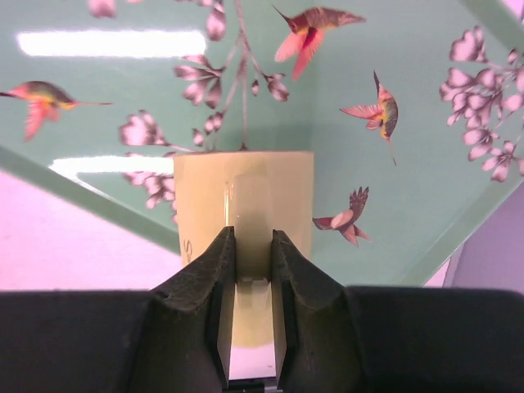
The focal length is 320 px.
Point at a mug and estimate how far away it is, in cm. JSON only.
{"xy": [257, 192], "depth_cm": 13.9}
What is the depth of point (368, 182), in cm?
29.4
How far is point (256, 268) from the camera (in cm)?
13.3
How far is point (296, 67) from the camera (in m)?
0.249
